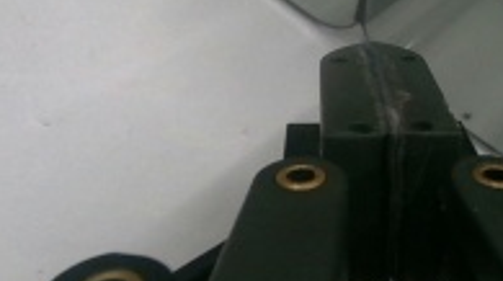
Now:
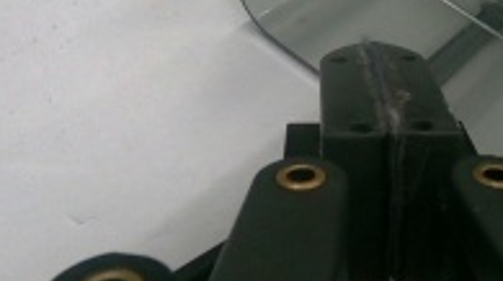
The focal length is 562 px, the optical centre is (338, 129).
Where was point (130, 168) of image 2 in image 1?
[95, 79]
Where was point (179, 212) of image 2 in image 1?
[139, 117]
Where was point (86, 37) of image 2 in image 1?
out of view
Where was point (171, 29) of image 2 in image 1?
out of view
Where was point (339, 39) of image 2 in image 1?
out of view
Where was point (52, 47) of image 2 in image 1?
out of view
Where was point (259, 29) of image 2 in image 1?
out of view
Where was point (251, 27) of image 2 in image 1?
out of view
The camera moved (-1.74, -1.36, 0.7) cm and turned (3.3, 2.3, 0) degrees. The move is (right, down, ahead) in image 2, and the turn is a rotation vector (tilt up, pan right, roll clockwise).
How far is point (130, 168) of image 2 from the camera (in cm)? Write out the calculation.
In image 1: (95, 79)
Lens distortion: small
Without the rotation = (95, 79) rotated by (-3.3, -2.3, 0) degrees = (69, 111)
Parallax in x = 69 - 130 = -61 px
Pixels from centre = 69 - 338 = -269 px
Depth = (focal length * move right - pixels from centre * move ahead) / parallax = (562 * (-1.74) - (-269) * 0.7) / (-61) = (-977.88 - (-188.3)) / (-61) = -789.58 / (-61) = 12.9 cm
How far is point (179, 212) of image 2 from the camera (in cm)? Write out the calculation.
In image 1: (139, 117)
Lens distortion: small
Without the rotation = (139, 117) rotated by (-3.3, -2.3, 0) degrees = (113, 149)
Parallax in x = 113 - 179 = -66 px
Pixels from centre = 113 - 338 = -225 px
Depth = (focal length * move right - pixels from centre * move ahead) / parallax = (562 * (-1.74) - (-225) * 0.7) / (-66) = (-977.88 - (-157.5)) / (-66) = -820.38 / (-66) = 12.4 cm
